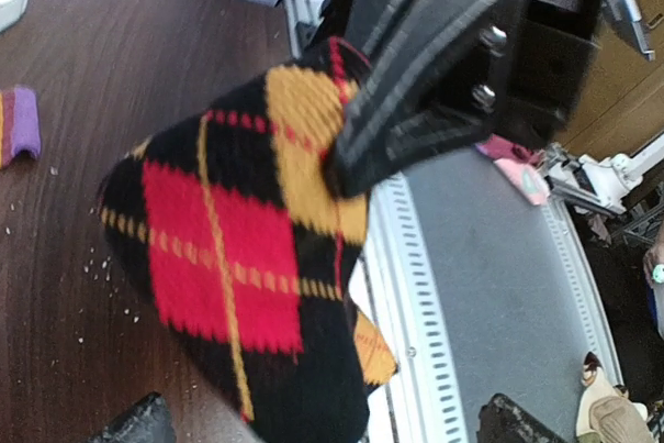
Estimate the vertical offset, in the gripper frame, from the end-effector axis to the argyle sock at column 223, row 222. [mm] 57 mm up
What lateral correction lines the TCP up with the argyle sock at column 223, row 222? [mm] 22 mm to the left
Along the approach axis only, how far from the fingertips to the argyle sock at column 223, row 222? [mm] 6 mm
